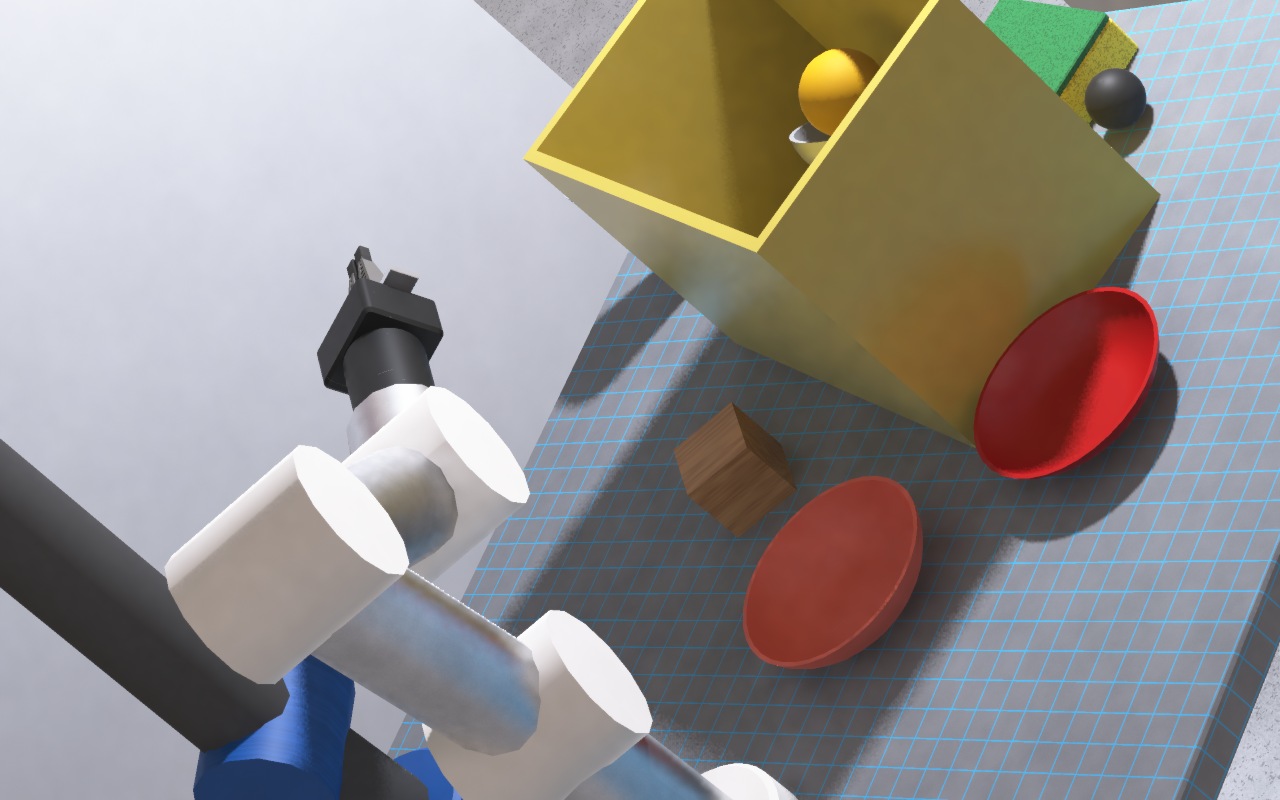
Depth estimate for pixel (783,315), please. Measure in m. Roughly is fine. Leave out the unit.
2.9
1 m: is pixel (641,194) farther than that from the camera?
Yes
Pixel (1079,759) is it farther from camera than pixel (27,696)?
No
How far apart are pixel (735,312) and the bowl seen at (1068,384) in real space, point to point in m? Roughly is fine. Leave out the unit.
0.3
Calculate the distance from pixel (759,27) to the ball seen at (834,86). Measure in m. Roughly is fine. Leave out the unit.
0.2
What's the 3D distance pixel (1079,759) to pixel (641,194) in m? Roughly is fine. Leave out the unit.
0.5
